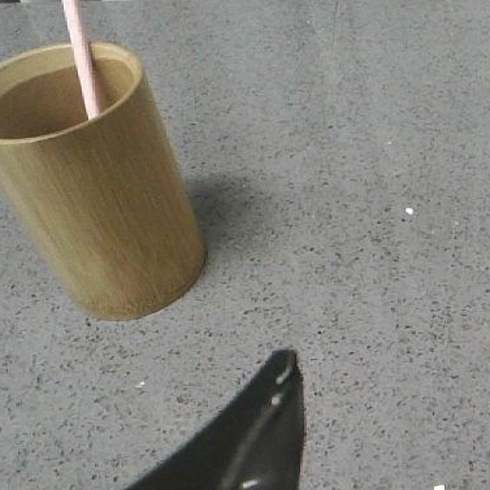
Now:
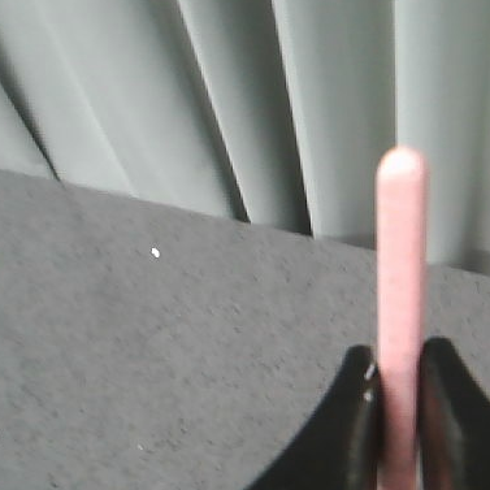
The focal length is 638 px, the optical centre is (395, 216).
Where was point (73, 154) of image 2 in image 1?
out of view
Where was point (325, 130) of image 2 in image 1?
out of view
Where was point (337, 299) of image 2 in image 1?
[47, 32]
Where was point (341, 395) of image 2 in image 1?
on the gripper
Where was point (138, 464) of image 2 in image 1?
out of view
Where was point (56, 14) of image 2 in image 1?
out of view
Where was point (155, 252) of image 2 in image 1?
out of view
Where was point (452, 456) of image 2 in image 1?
on the gripper
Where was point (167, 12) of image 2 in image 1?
out of view
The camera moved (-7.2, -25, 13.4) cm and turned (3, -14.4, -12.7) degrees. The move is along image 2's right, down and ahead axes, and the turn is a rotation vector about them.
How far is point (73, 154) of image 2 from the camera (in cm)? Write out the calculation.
Match in image 1: out of view, so can't triangulate
Estimated depth ≈ 62.0 cm
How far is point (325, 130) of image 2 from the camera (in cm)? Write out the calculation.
Match in image 1: out of view, so can't triangulate
Estimated depth ≈ 51.0 cm
